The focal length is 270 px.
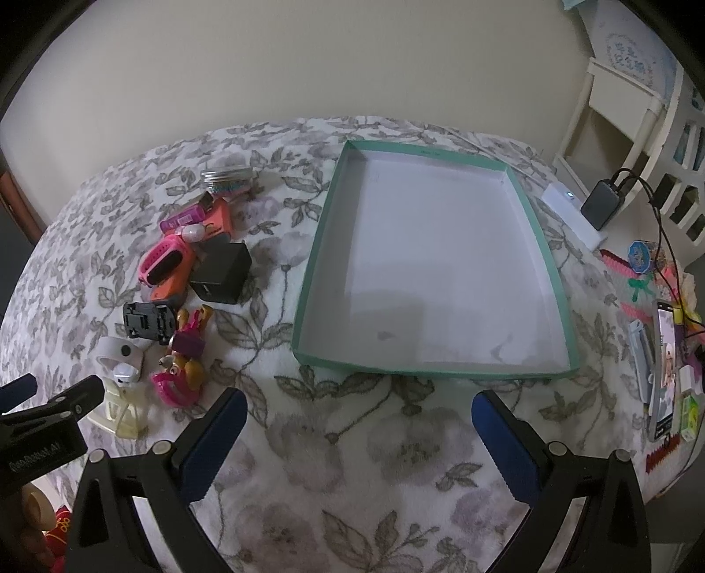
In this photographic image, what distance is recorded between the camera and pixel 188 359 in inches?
7.23

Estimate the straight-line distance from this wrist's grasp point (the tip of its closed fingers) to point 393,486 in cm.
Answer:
9.6

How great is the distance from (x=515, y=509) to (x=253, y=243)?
351 mm

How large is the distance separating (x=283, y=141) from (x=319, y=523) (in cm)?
50.5

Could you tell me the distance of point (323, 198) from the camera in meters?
0.302

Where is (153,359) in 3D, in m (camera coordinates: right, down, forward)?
(-0.195, 0.047, 0.202)

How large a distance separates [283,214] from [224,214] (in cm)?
7.0

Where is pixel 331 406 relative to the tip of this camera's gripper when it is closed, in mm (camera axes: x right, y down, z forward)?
(-20, 34, 61)

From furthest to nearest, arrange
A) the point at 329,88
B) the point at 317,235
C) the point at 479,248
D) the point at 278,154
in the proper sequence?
the point at 329,88, the point at 278,154, the point at 479,248, the point at 317,235

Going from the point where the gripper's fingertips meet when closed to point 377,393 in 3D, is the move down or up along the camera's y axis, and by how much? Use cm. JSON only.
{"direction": "down", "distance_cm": 2.5}

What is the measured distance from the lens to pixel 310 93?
1.300 ft

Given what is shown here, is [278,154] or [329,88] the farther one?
[329,88]

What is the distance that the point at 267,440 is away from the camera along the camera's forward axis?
17.6 cm

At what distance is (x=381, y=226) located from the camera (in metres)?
0.273

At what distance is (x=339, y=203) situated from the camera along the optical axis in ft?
0.955

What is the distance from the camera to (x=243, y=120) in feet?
1.429

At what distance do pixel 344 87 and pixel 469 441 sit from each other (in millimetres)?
574

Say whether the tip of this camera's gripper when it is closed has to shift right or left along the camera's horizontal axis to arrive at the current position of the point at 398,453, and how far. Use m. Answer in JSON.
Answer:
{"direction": "right", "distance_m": 0.028}

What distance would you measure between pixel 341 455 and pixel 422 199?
0.280 metres

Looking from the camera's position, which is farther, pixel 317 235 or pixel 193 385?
pixel 317 235

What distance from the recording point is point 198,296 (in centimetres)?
22.8

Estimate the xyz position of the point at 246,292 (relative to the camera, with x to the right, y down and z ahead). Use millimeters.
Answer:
(-104, -16, 238)

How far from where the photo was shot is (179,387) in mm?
164

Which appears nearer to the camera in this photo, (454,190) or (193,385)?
(193,385)

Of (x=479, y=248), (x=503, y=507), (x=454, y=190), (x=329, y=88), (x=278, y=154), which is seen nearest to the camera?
(x=503, y=507)

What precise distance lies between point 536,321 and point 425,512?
19.4 cm

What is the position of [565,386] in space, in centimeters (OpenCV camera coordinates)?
(19.4, 7.1, 19.0)
